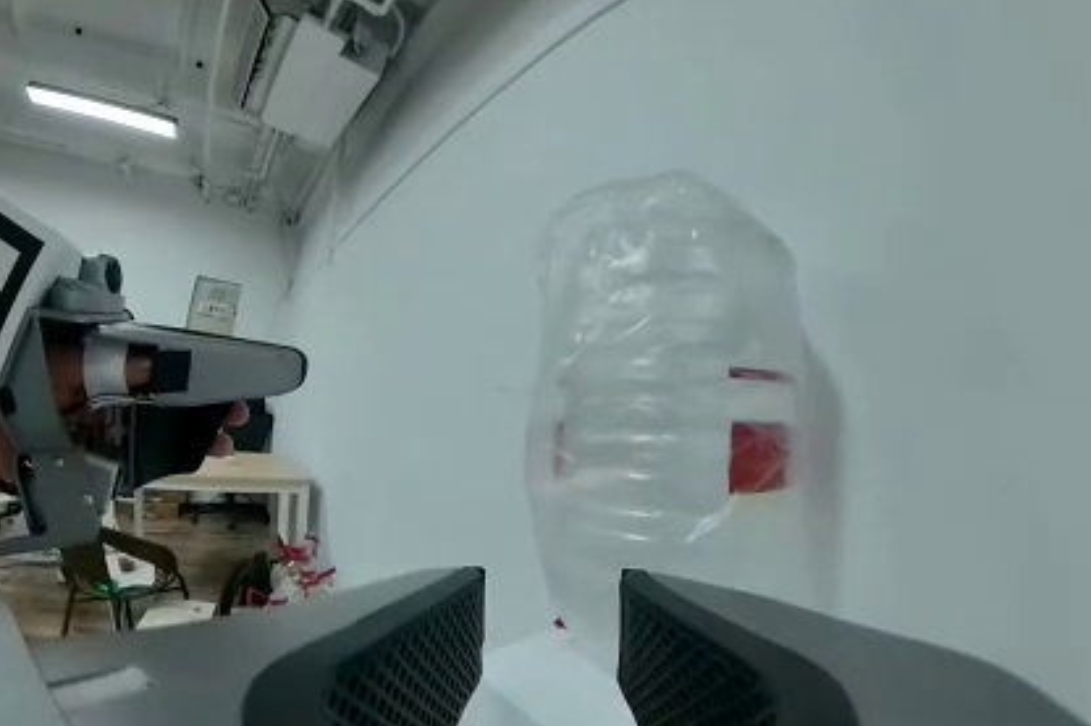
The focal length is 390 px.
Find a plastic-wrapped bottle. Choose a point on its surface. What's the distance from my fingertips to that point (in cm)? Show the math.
Where the fingertips would meet: pixel (522, 563), depth ≈ 10.7 cm
Plastic-wrapped bottle: pixel (664, 449), depth ≈ 29.3 cm
Forward = object depth - fingertip depth = 29.3 - 10.7 = 18.6 cm
Right of the fingertips ≈ 9.7 cm
Down from the fingertips ≈ 0.2 cm
Distance = sqrt(forward^2 + right^2 + down^2) = sqrt(18.6^2 + 9.7^2 + 0.2^2) = 21.0 cm
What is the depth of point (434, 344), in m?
1.087
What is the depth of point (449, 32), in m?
1.673
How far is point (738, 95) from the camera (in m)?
0.527
